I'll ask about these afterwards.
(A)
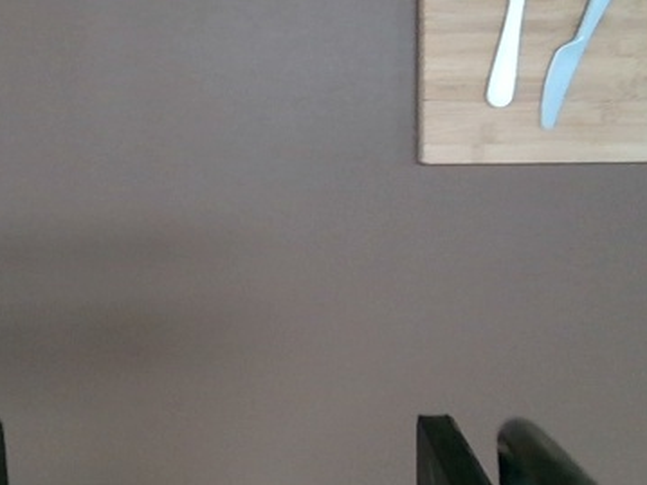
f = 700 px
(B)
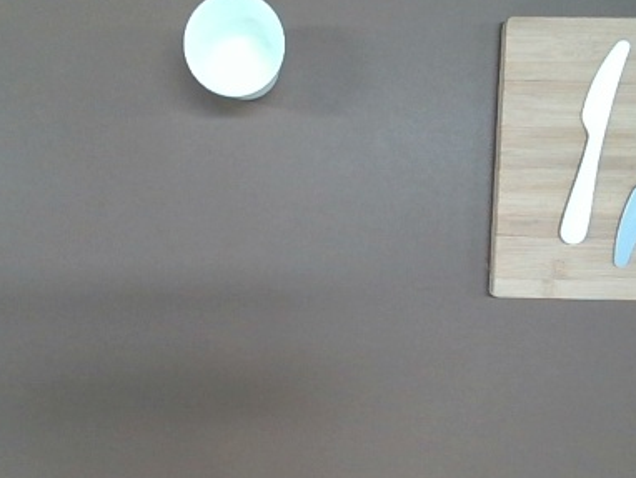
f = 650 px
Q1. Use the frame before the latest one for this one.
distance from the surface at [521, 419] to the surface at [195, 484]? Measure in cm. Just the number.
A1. 30.7

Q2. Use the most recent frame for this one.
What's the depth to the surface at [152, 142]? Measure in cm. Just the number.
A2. 58.5

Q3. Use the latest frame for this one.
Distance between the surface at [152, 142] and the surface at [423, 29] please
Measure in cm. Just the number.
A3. 25.8

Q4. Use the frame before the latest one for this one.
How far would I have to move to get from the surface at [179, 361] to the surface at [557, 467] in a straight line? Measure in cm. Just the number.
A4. 55.6

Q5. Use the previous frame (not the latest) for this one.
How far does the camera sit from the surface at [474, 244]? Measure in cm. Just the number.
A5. 65.0

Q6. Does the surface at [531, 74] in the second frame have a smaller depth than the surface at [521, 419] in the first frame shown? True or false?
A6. true

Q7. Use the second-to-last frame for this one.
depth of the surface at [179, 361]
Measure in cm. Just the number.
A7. 63.2

